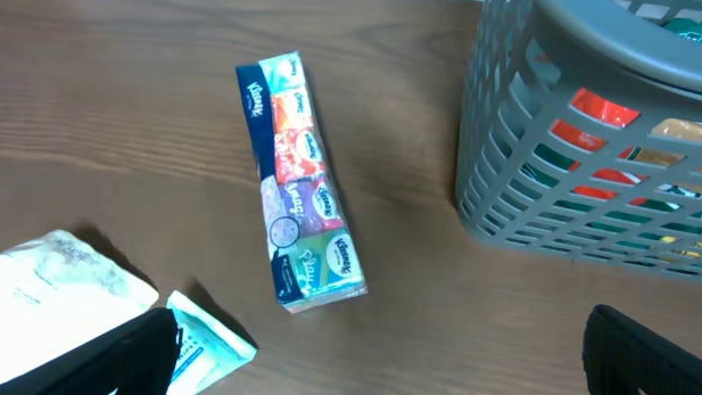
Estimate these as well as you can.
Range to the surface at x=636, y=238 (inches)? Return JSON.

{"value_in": 10.8}

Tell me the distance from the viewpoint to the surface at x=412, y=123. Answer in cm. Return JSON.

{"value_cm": 44.2}

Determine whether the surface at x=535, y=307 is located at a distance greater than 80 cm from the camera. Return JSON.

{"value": false}

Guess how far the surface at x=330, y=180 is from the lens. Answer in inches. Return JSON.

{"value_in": 13.6}

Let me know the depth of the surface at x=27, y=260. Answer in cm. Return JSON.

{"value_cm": 30.1}

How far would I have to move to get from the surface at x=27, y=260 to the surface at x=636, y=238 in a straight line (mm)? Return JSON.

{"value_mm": 481}

